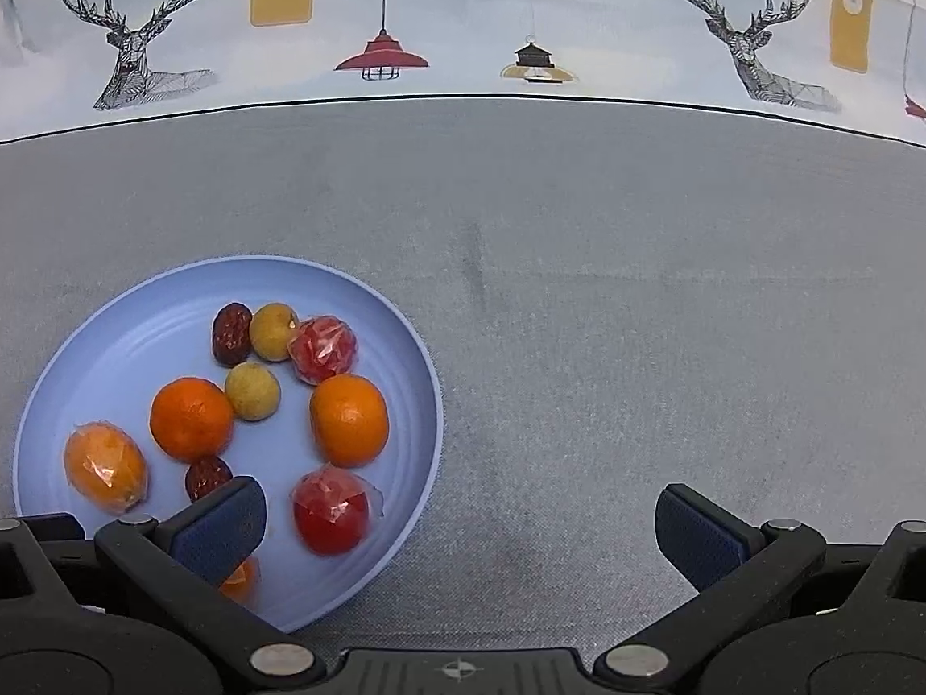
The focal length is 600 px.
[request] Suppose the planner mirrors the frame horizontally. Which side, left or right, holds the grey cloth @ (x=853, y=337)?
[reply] left
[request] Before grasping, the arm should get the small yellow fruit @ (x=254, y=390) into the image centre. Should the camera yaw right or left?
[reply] left
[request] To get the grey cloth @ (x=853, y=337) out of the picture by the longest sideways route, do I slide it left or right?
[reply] left
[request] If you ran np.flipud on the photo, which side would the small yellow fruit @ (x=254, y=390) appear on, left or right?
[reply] left
